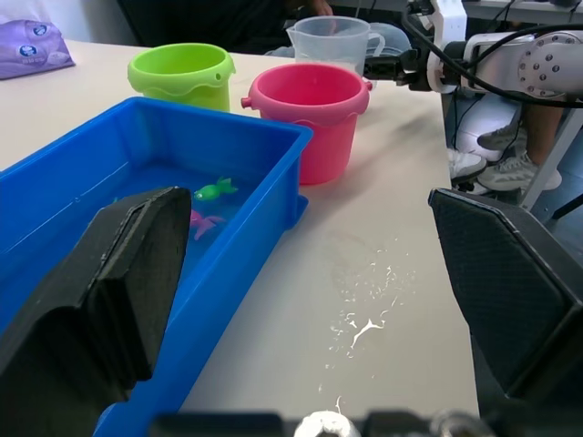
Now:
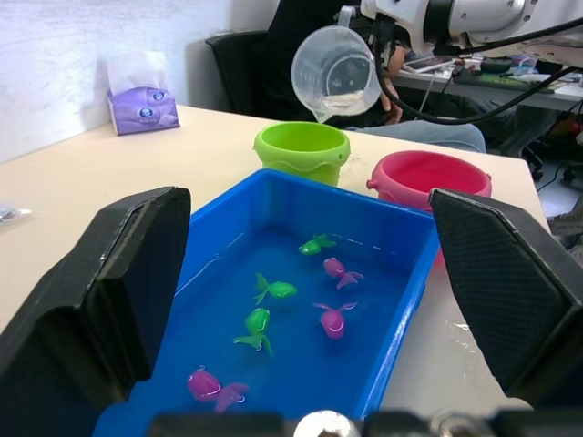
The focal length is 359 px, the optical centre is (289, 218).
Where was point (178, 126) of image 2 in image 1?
[72, 64]
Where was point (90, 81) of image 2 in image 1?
out of view
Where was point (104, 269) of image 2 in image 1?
on the gripper
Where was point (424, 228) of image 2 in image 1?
[290, 141]
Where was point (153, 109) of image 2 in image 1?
[36, 46]
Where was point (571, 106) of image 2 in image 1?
[496, 14]
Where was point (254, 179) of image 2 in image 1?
[121, 109]
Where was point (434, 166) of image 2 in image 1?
[320, 78]
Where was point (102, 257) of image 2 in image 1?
on the gripper
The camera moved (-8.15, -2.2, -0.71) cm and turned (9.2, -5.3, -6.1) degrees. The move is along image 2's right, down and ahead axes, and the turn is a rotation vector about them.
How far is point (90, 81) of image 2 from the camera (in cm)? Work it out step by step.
Match in image 1: out of view, so can't triangulate
Depth by eye: about 70.3 cm
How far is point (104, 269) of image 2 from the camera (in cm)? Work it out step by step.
Match in image 1: it moves with the camera, so can't triangulate
Depth by eye: about 5.9 cm
